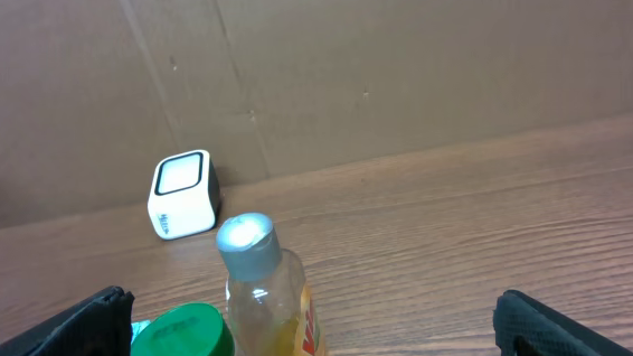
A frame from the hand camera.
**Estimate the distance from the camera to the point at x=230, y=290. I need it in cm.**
19.7 cm

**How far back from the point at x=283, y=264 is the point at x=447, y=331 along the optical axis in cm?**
9.5 cm

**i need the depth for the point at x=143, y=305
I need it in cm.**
41.7 cm

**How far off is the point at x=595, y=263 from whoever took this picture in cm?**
31.9 cm

